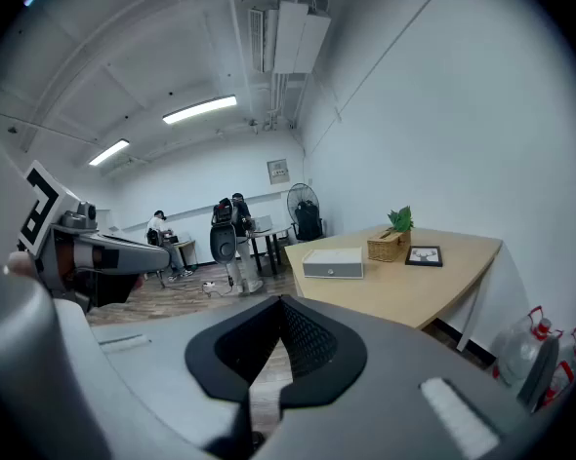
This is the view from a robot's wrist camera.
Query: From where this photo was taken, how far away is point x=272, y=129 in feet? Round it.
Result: 10
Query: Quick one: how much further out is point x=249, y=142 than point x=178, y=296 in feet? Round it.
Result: 4
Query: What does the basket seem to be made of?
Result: It looks like it is woven from wicker or a similar material.
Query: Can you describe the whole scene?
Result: This is a wide, fisheye view of a white-walled room with a wood-look floor and long ceiling lights. A light wooden table holding a few objects stands on the right, with plastic bottles on the floor beside it. Two people are at desks in the background near a large fan, and gripper parts fill the foreground.
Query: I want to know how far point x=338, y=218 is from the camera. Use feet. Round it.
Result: 8
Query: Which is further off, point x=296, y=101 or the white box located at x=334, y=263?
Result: point x=296, y=101
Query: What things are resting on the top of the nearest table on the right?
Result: A white box, a basket, a green plant and a dark-framed picture.
